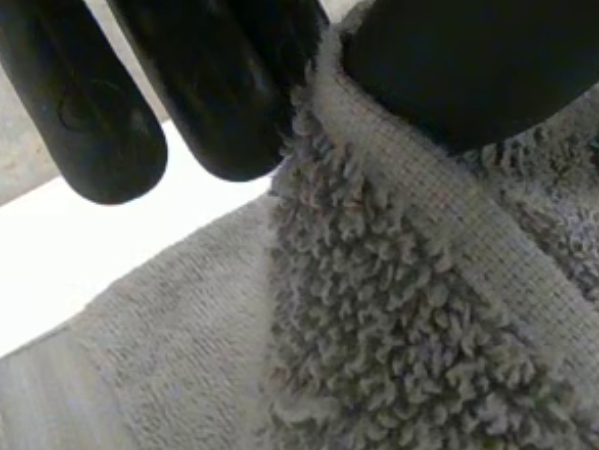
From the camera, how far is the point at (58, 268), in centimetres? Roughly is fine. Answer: Around 48 cm.
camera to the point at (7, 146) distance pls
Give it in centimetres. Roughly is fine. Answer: Around 58 cm.
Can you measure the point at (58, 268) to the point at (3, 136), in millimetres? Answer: Around 150 mm.
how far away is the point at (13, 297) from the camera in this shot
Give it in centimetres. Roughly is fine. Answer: Around 47 cm.
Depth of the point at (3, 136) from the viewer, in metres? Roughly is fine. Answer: Around 0.58 m.
